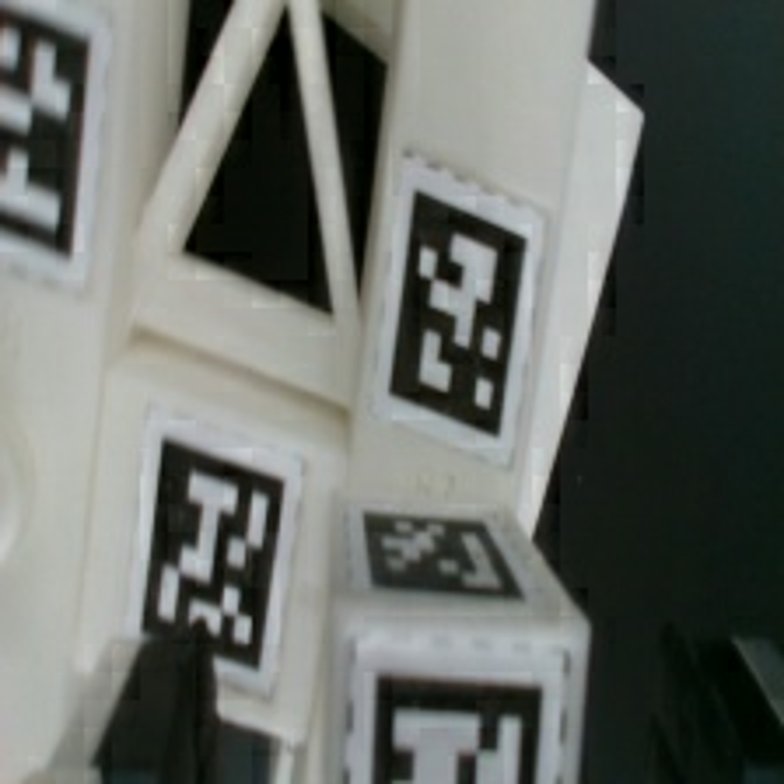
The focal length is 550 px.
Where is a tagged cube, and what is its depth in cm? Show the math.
Position in the image: (460, 656)
Edges: (332, 642), (584, 651)
Size in pixels = √((584 − 332)² + (651 − 642)²) = 252 px
Actual size ≈ 2.9 cm
Distance from the camera = focal length × actual size ÷ size in pixels = 550 × 2.9 ÷ 252 = 6.3 cm
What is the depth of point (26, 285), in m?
0.084
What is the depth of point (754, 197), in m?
0.199
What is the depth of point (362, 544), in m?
0.078
